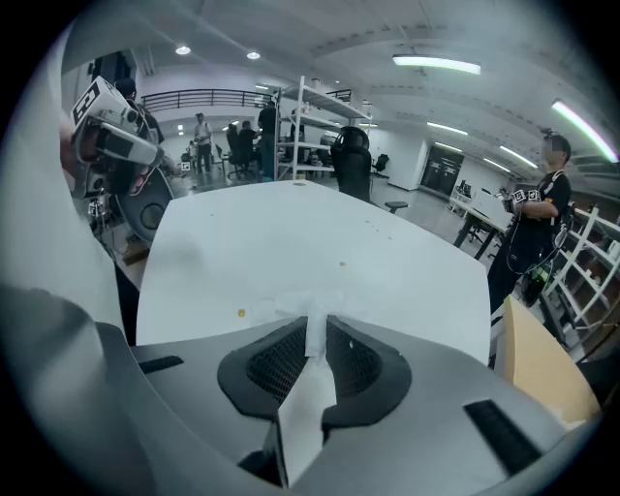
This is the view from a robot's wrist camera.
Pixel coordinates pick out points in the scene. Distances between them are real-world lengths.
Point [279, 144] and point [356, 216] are 2.48 m apart.
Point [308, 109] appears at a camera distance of 1.64 m.
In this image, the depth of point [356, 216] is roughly 0.38 m.
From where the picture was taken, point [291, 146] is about 2.25 m away.
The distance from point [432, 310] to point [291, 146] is 2.83 m.
